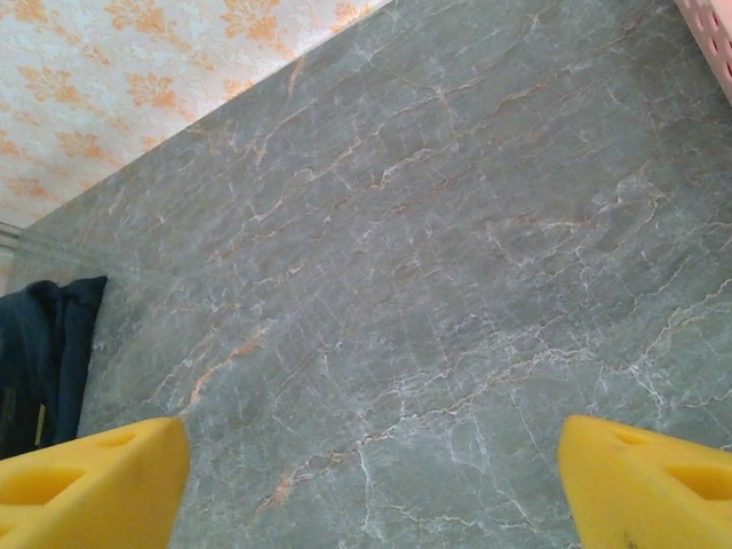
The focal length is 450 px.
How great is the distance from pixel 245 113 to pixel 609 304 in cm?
34.9

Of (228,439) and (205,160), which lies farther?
(205,160)

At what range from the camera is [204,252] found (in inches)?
15.21

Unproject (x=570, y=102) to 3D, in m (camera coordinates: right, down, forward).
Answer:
(0.108, -0.091, 0.240)

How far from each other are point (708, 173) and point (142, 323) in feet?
1.404

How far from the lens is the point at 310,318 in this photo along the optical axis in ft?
0.977

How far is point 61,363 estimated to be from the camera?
1.427 ft

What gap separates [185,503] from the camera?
31.2 centimetres

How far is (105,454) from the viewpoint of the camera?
7.3 centimetres

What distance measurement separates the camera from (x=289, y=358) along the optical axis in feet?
0.976

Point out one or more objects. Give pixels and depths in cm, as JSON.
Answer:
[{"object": "navy t-shirt", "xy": [40, 355], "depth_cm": 43.0}]

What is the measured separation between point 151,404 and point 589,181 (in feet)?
1.181

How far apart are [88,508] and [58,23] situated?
1.522ft

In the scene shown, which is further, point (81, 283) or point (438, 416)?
point (81, 283)

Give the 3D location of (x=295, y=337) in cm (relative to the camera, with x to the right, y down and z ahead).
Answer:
(-5.0, 4.5, 30.0)

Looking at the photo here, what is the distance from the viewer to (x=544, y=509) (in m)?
0.193

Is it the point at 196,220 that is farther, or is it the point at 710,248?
the point at 196,220

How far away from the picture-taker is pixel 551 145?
239mm
